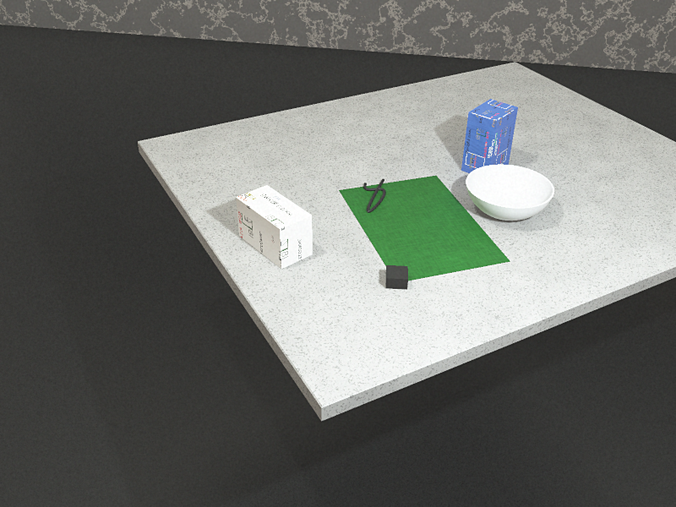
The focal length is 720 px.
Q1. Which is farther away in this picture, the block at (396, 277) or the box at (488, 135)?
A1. The box

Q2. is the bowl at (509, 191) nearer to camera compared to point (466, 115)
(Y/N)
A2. Y

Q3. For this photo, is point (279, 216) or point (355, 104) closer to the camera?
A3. Point (279, 216)

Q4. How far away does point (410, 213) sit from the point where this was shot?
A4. 133 centimeters

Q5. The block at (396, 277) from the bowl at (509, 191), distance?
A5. 37 centimeters

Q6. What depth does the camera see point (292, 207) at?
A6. 119 centimeters

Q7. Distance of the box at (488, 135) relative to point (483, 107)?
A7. 6 centimeters

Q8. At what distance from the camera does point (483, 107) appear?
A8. 140 centimeters

